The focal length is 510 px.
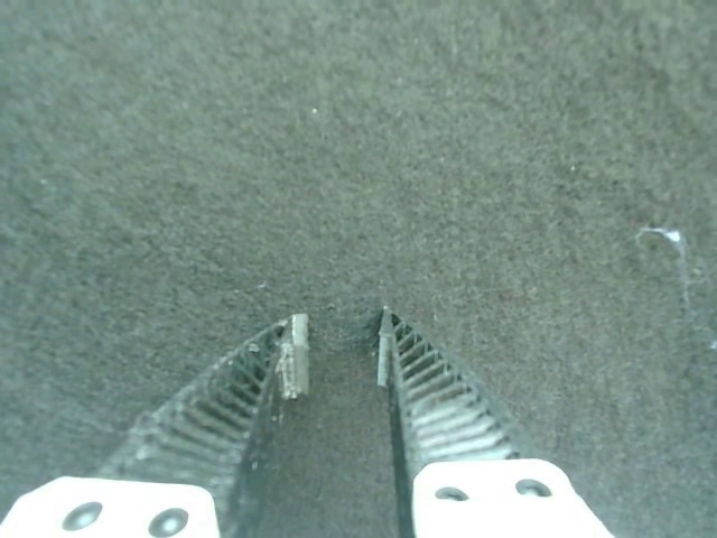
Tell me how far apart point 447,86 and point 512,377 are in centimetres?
8.9

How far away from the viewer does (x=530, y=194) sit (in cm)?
14.8

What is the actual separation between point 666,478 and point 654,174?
97mm

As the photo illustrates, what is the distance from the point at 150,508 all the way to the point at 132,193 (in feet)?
0.290

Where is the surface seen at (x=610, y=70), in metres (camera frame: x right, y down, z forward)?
(0.073, -0.053, 0.141)

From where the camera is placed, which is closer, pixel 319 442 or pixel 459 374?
pixel 459 374

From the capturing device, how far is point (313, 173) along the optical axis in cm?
14.1

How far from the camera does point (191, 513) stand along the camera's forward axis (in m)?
0.070

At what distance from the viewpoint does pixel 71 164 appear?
5.36 inches

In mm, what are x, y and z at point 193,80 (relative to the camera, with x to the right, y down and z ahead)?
(-40, -48, 134)

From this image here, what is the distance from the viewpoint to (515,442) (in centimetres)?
8.8

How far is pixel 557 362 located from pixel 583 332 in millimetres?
12

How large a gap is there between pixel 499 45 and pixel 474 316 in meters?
0.077

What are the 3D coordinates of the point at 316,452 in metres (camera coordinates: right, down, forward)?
(-0.009, 0.055, 0.149)

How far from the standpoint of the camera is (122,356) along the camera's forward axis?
13.6 cm

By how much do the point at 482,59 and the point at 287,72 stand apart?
5.3 centimetres

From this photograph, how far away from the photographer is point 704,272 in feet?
0.503

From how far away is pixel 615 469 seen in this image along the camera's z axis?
0.165 metres

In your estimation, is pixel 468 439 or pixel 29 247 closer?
pixel 468 439

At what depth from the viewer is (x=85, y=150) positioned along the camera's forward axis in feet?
0.445

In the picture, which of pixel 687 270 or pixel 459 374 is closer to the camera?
pixel 459 374
